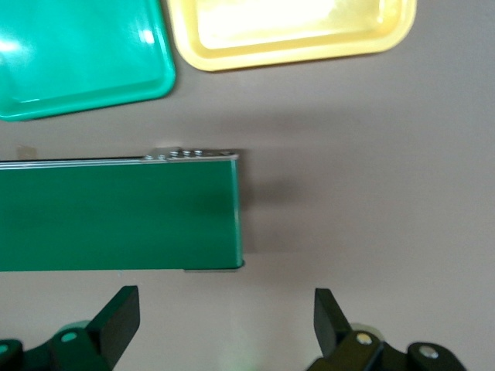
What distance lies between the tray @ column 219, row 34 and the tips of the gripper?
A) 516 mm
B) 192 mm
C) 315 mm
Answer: C)
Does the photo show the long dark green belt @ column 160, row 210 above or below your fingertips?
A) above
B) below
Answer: A)
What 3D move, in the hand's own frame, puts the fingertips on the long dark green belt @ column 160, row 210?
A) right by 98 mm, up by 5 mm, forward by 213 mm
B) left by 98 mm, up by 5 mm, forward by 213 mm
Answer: B)
